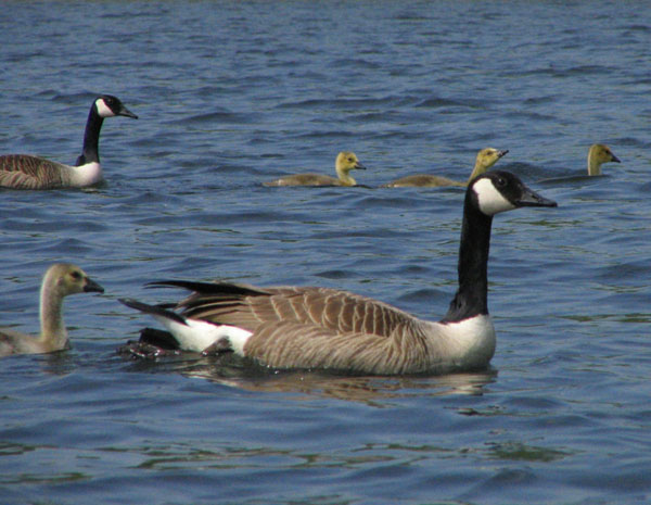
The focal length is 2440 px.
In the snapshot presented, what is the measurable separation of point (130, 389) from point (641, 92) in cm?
3402

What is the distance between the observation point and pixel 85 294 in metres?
21.5

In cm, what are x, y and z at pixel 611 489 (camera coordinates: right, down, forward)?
(143, 118, 1218)

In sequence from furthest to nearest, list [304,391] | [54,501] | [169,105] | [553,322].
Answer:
[169,105] > [553,322] > [304,391] > [54,501]

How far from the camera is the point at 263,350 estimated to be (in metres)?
16.8

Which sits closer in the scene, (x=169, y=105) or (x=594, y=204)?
(x=594, y=204)

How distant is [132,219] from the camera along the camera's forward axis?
2764 cm

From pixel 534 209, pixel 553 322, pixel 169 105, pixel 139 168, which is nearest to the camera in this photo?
pixel 553 322

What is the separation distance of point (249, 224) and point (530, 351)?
991cm

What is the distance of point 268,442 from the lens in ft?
44.1

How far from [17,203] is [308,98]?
19.6 meters

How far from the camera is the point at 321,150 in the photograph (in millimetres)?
38937

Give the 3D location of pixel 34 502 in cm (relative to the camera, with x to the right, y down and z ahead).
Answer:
(-138, 118, 1159)

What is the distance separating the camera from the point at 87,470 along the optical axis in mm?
12414

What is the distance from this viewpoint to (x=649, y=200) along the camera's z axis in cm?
2973

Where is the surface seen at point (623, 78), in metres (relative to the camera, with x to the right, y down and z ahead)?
(6.39, -3.73, 52.41)

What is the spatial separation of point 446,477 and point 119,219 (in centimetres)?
1571

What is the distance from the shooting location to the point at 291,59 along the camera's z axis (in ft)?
204

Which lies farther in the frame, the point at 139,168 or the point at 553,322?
the point at 139,168

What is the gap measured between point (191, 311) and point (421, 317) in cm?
345

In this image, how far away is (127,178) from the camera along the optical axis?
3441cm

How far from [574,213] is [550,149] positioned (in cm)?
931

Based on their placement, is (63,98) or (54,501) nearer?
(54,501)
